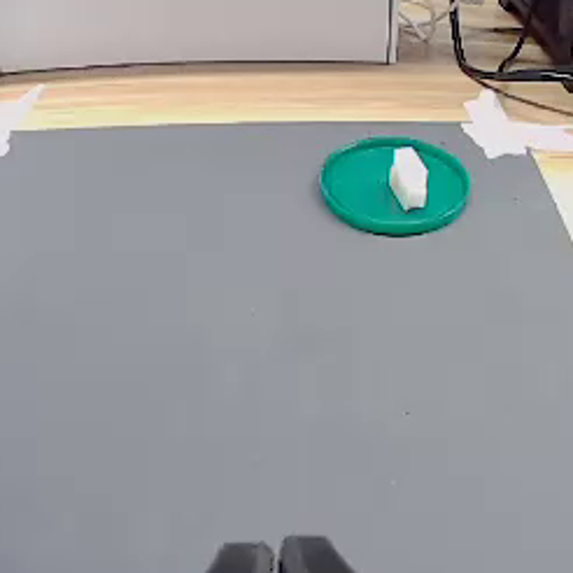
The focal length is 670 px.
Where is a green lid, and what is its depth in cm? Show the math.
Position in the image: (357, 175)
Edge pixels: (322, 186), (469, 186)
Span in the image = 469 − 322 = 147 px
Actual span ≈ 8.6 cm
Distance from the camera = focal length × actual span / span in the image = 670 × 8.6 / 147 = 39.2 cm
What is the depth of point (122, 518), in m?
0.21
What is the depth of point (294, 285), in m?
0.32
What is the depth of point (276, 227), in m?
0.35
